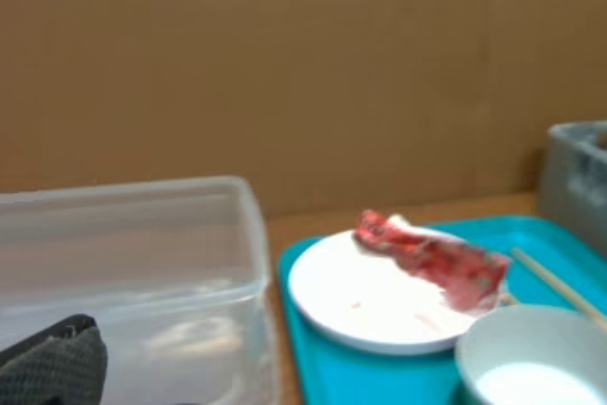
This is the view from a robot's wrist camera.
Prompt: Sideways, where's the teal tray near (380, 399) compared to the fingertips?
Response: Right by 0.8 centimeters

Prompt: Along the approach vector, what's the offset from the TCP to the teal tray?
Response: 19.5 centimeters

